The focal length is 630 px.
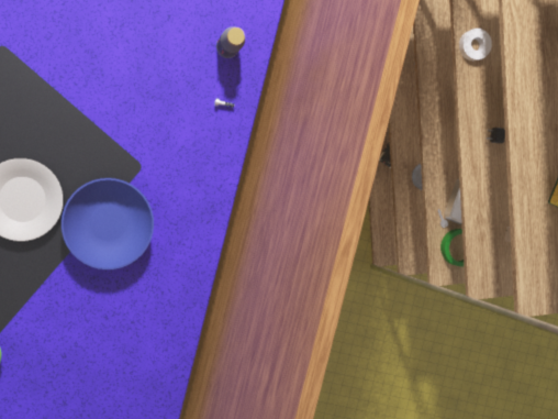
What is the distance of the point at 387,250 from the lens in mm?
2147

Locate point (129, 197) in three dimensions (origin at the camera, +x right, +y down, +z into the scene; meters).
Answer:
(-0.279, -0.022, 1.151)

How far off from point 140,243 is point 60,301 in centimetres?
18.6

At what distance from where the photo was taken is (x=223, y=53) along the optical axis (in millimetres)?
1171

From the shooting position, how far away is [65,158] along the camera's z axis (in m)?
1.134

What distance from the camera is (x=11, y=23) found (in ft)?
3.606

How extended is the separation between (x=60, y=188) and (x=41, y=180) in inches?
1.63

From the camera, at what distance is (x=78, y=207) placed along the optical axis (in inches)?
44.44

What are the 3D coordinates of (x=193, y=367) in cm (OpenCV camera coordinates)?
(-18.2, 33.7, 133.7)

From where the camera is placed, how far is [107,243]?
1.157 m

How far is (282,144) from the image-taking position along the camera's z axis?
3.496 feet

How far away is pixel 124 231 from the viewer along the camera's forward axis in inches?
45.83

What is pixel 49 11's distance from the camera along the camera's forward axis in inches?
43.90

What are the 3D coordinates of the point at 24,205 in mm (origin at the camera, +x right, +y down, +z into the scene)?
(-467, -8, 1116)

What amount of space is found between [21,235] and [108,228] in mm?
158
